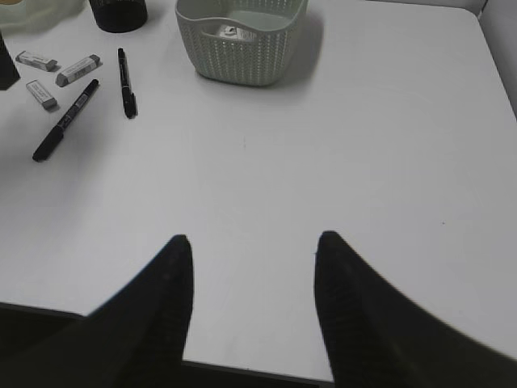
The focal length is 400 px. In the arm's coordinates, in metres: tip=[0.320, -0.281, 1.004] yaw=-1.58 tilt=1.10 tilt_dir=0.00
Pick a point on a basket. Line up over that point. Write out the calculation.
Basket: at (243, 44)
Going straight down, the gripper lands: below the image
Offset right in the image ≈ -0.009 m
Offset up in the image ≈ 0.352 m
Image right, in the arm's axes = (cos(yaw), sin(yaw)) = (cos(-1.58), sin(-1.58)) = (-0.009, -1.000)
Image up, in the arm's axes = (-sin(yaw), cos(yaw)) = (1.000, -0.009)
Move = offset right × image right + offset up × image up = -0.009 × (-0.009, -1.000) + 0.352 × (1.000, -0.009) = (0.352, 0.006) m
Goal = tip + move = (0.320, -0.281) + (0.352, 0.006) = (0.672, -0.275) m
Length of the move = √(0.352² + 0.006²) = 0.352 m
Lined up before moving (within 0.02 m)? 0.352 ≥ 0.02, so no
